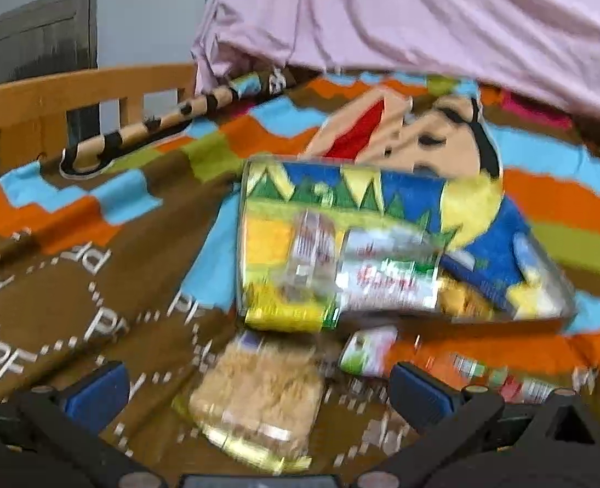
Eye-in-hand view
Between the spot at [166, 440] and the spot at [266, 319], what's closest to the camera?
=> The spot at [166, 440].
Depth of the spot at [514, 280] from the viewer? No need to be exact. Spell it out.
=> Forty-three centimetres.
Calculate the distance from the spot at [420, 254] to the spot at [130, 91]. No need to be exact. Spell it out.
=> Fifty-five centimetres.
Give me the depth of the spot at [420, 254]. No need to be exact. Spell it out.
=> Thirty-eight centimetres.
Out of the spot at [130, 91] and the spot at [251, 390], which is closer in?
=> The spot at [251, 390].
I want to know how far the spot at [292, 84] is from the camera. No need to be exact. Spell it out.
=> Eighty-five centimetres.
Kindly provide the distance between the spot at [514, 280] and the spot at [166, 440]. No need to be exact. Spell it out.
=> Forty centimetres.
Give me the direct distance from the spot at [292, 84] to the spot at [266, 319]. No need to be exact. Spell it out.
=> Seventy-one centimetres.
